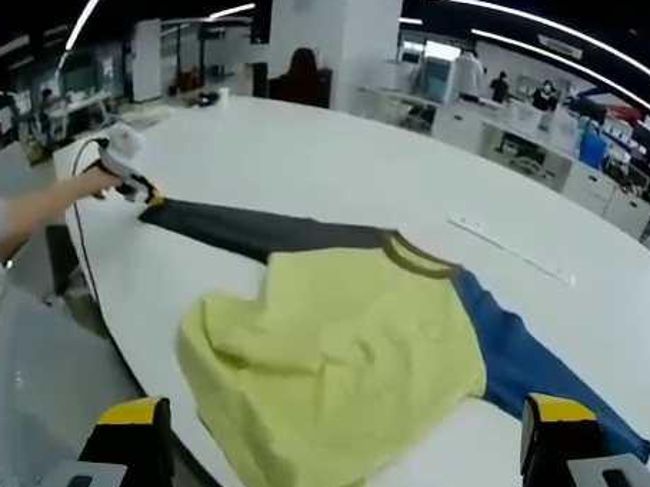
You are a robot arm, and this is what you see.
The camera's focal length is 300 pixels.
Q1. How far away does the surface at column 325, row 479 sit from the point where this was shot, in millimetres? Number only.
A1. 189

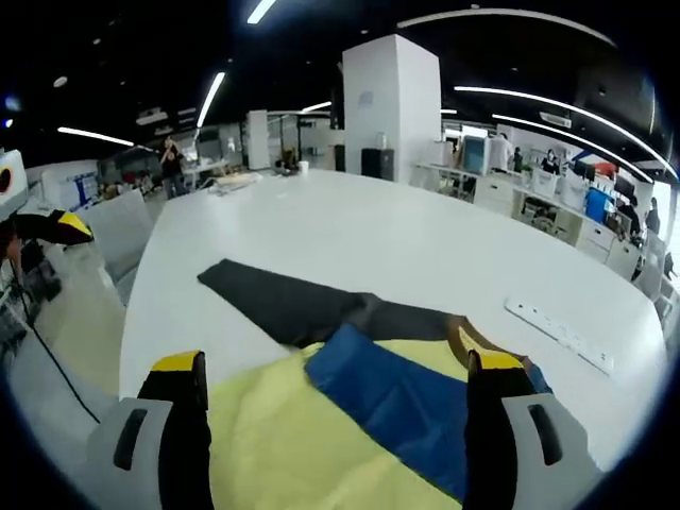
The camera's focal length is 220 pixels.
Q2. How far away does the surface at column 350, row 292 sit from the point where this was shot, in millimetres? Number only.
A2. 358

